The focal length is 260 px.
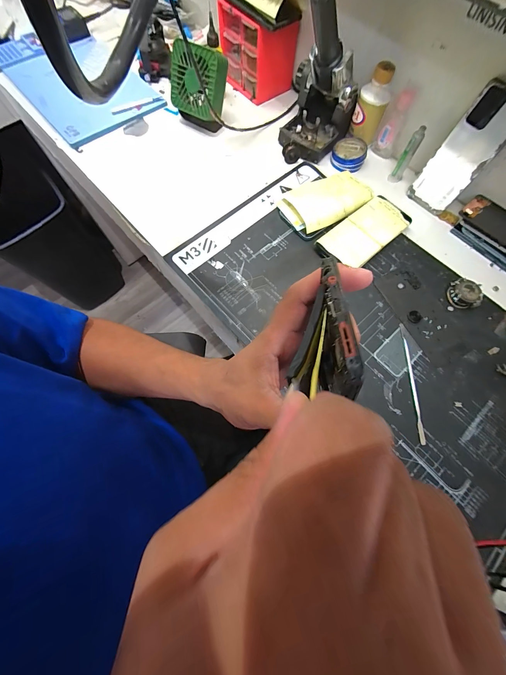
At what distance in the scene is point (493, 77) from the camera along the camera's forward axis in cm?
35.7

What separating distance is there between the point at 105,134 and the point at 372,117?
0.507 meters

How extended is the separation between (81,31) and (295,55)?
0.520 meters

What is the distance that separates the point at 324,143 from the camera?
0.515 m

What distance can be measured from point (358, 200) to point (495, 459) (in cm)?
42.6

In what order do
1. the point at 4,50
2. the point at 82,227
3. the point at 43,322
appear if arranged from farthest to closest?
the point at 82,227 > the point at 4,50 > the point at 43,322

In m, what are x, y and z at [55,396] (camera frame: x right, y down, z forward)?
(-0.161, 0.048, 0.215)

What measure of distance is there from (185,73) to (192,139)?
9.6 centimetres

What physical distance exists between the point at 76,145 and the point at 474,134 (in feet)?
2.206

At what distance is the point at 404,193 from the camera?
48.3 centimetres

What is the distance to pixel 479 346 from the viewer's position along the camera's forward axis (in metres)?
0.381

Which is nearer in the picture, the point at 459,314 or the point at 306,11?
the point at 459,314

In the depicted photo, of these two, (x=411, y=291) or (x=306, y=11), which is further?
(x=306, y=11)

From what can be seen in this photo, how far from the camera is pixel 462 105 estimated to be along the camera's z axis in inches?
15.68

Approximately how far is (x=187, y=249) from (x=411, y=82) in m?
0.461

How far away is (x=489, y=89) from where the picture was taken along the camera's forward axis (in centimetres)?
35.9

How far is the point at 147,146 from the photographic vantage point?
53.7 centimetres

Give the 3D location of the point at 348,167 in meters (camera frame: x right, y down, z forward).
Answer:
(0.180, -0.319, 0.496)

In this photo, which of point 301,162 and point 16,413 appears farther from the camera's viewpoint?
point 301,162

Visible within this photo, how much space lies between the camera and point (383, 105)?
461mm

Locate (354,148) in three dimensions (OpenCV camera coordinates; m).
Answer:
(0.192, -0.356, 0.497)

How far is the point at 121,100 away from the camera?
0.522m

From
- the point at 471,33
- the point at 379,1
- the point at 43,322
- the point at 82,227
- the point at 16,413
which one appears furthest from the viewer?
the point at 82,227
